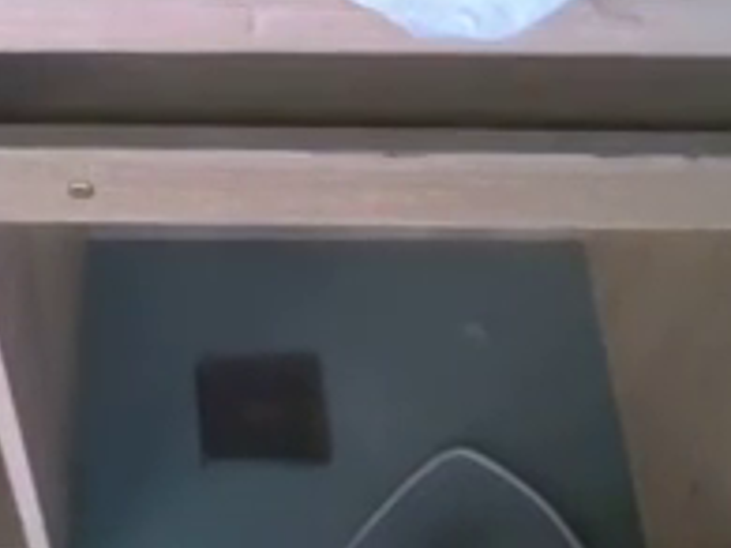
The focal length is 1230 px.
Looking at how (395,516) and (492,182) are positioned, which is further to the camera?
(395,516)

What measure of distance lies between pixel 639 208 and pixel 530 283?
26.93 inches

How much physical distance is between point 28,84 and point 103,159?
0.044 metres

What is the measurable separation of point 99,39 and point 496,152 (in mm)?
178

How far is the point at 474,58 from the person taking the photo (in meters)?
0.513

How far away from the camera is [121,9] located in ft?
1.384

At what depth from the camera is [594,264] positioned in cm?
123.8

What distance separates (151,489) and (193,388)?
10.6cm

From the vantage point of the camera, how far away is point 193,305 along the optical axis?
117.4cm

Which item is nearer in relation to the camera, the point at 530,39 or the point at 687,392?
the point at 530,39

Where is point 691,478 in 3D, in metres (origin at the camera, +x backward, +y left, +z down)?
(-1.006, -0.241, 0.159)

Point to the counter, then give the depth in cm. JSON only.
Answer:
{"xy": [462, 189], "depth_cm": 54.0}

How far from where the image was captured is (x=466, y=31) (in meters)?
0.403

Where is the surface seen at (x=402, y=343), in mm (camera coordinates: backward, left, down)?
(-1183, -26, 67)

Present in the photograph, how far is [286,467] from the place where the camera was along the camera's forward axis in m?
1.096

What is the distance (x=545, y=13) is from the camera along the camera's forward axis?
410 mm

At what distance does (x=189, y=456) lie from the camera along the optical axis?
1.088 metres
